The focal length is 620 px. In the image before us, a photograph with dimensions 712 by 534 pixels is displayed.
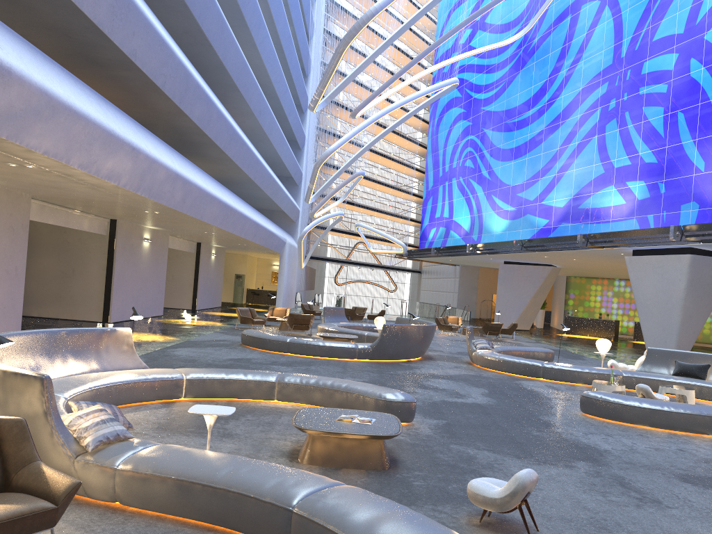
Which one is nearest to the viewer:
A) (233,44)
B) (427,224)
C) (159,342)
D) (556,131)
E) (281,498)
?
(281,498)

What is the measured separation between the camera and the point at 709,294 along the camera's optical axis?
74.2 ft

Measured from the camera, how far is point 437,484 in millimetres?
6023

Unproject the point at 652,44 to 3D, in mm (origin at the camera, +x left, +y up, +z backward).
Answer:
(-11800, 9705, -24521)

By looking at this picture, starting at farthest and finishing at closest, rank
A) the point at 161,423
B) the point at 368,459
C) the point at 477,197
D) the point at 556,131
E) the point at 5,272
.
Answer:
the point at 477,197 > the point at 556,131 > the point at 5,272 > the point at 161,423 > the point at 368,459

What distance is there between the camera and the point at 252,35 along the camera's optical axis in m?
23.7

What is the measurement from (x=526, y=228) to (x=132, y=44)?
24.3 meters

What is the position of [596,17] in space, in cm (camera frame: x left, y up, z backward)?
(-1094, 1228, -2799)

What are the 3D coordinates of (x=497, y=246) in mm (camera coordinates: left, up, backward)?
(-7334, 2155, -31942)

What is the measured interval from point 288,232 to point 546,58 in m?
20.5

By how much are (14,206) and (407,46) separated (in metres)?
51.9

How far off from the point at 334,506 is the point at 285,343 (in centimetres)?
1153

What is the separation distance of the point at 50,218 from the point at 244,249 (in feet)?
63.8

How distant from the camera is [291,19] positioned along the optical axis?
3553 centimetres

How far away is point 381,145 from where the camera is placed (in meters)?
57.0

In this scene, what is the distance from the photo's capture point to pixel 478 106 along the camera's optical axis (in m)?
38.5

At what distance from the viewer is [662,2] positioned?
2414cm

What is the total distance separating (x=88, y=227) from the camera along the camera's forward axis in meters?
19.0

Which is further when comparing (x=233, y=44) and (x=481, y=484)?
(x=233, y=44)

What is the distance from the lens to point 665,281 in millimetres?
23062

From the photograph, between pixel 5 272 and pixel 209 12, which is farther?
pixel 209 12

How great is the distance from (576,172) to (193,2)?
764 inches

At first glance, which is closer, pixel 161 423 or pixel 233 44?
pixel 161 423
